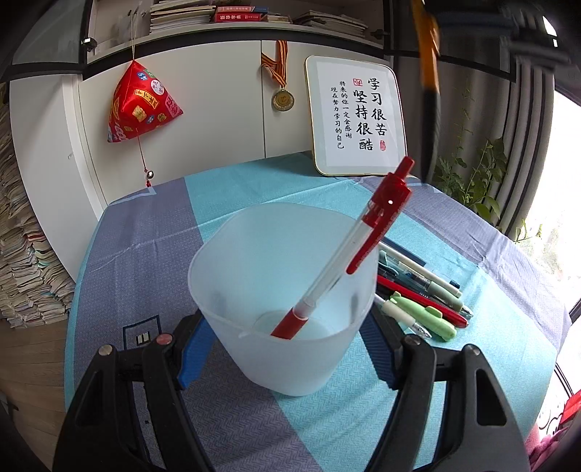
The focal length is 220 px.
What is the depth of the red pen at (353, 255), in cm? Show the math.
Actual size ~ 1.2 cm
Edge pixels: (339, 245), (362, 262)
Size in the image = sqrt((362 - 339)**2 + (262 - 245)**2) = 29 px
Distance = focal length * actual size / size in the image = 220 * 1.2 / 29 = 9.1 cm
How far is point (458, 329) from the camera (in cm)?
13.8
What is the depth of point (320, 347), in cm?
6.7
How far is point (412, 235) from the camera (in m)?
0.243
